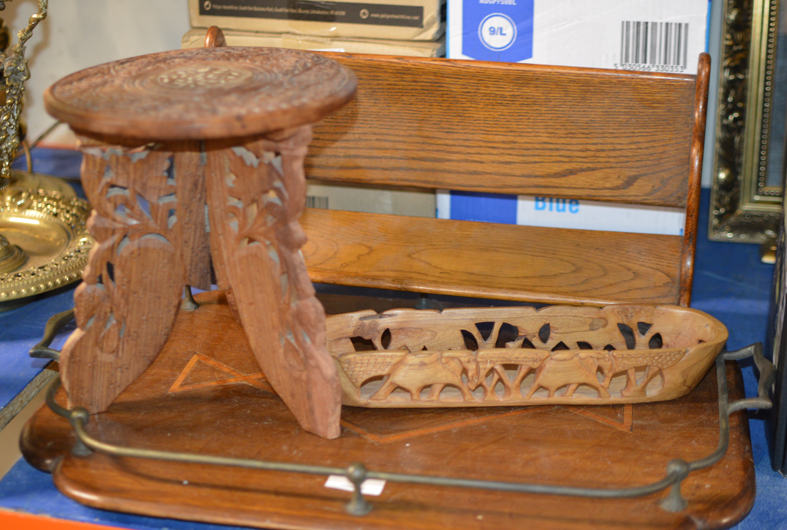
| length estimate for the white price tag at pixel <349, 486> | 4 centimeters. |
| real length of the carved wooden canoe bowl at pixel <522, 355> | 30 centimeters. |
| line length the white price tag at pixel <349, 486> to the carved wooden canoe bowl at pixel <522, 355> | 16 centimeters. |
| the cardboard box at pixel <321, 44> camera range | 114 centimeters. |
